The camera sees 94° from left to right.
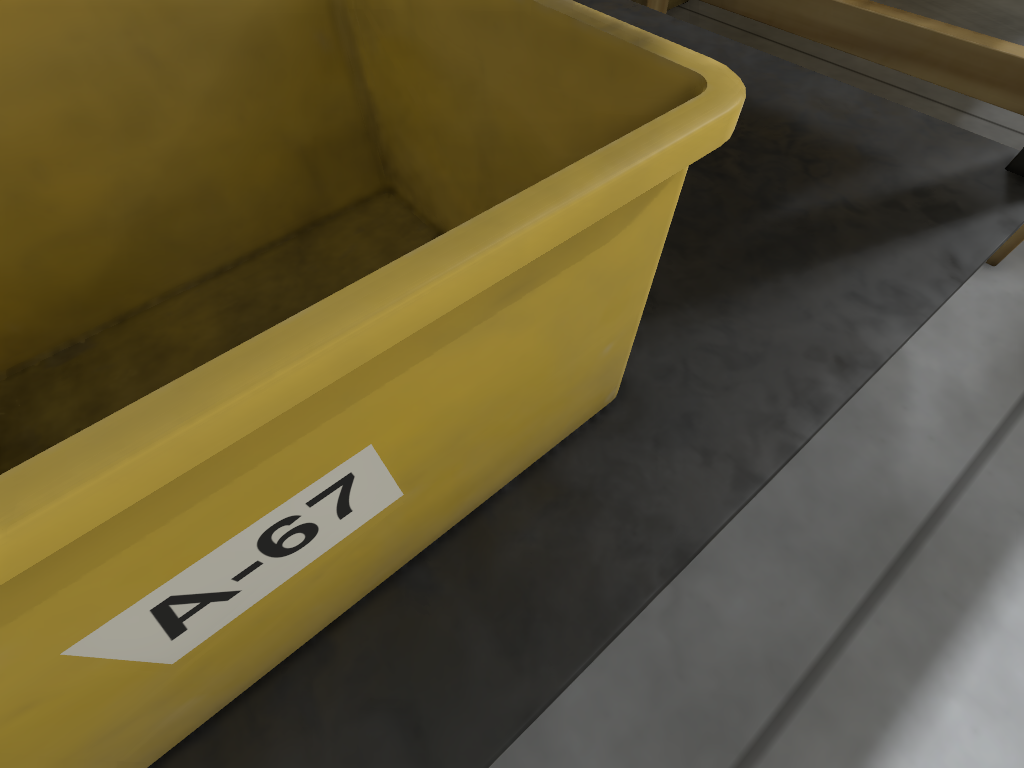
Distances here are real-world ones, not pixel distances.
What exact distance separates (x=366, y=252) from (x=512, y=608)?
27.5cm

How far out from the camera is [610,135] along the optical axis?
0.192 meters

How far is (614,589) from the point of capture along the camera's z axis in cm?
23.7

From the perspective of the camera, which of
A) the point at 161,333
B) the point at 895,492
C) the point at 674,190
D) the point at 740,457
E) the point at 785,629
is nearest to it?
the point at 674,190

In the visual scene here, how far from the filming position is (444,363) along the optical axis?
0.481 feet

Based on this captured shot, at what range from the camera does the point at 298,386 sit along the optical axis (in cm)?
9.9

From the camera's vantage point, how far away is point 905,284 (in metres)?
0.338

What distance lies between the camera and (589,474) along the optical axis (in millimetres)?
270

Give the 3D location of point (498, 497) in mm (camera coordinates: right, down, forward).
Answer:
(-7, 62, 264)

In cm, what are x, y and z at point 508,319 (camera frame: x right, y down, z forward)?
(-0.1, -2.1, 15.4)

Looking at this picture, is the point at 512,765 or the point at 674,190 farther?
the point at 512,765

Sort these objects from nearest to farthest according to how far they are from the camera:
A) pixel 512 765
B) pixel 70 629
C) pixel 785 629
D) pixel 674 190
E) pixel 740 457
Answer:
pixel 70 629 < pixel 674 190 < pixel 740 457 < pixel 512 765 < pixel 785 629

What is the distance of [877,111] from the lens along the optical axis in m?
0.459

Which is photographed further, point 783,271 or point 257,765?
point 783,271

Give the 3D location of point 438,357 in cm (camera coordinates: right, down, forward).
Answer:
(-2.2, -0.8, 14.2)

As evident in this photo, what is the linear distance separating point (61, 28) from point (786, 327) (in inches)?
17.24

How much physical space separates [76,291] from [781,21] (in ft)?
2.961

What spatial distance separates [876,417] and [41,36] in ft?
2.397

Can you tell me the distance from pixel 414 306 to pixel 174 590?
0.353ft

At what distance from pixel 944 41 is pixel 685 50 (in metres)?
0.690

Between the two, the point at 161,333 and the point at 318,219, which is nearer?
the point at 161,333

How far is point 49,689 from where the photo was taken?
127mm

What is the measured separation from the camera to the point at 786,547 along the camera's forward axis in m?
0.460
